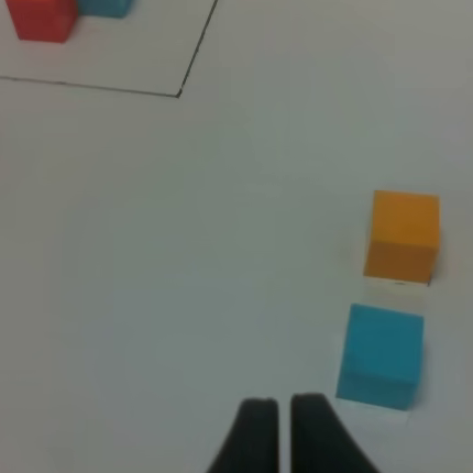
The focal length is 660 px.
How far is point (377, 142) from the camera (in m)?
0.492
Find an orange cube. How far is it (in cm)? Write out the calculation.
Position in the image: (404, 244)
Edge pixels: (399, 280), (409, 194)
Size in pixels = √((409 - 399)² + (280 - 194)²) = 87 px
Actual size ≈ 5.4 cm
Depth = focal length · actual size / size in pixels = 660 · 5.4 / 87 = 41.0 cm
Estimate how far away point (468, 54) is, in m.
0.550
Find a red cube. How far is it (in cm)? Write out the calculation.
Position in the image: (40, 18)
Edge pixels: (12, 19), (76, 19)
Size in pixels = 76 - 12 = 64 px
Actual size ≈ 5.0 cm
Depth = focal length · actual size / size in pixels = 660 · 5.0 / 64 = 51.6 cm
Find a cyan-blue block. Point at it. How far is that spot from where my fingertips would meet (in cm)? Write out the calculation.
Where the fingertips would meet: at (277, 434), depth ≈ 12.0 cm
Cyan-blue block: at (382, 360), depth ≈ 35.0 cm
Forward = object depth - fingertip depth = 35.0 - 12.0 = 23.0 cm
Right of the fingertips ≈ 6.4 cm
Down from the fingertips ≈ 2.0 cm
Distance = √(forward² + right² + down²) = √(23.0² + 6.4² + 2.0²) = 24.0 cm
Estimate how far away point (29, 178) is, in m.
0.473
